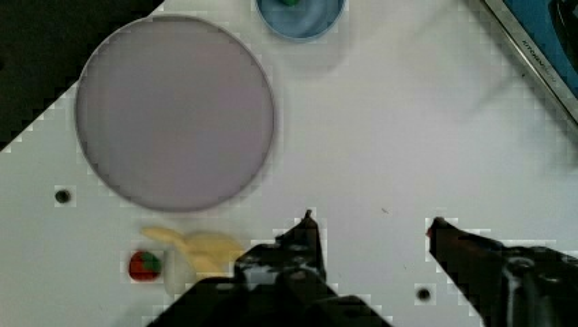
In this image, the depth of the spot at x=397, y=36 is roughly 54.3 cm.
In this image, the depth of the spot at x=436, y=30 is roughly 54.3 cm.
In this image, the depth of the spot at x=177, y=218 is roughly 54.4 cm.
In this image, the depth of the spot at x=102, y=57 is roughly 51.7 cm.
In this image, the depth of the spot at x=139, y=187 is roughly 52.7 cm.
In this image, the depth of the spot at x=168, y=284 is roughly 54.0 cm.
